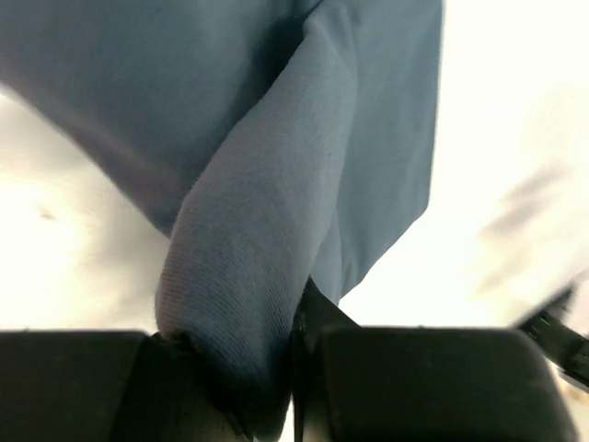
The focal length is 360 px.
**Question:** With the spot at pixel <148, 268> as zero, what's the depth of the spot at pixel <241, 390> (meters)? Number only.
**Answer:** -0.148

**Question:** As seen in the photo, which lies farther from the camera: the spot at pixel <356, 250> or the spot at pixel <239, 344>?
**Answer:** spot at pixel <356, 250>

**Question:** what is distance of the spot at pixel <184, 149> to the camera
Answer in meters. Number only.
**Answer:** 0.184

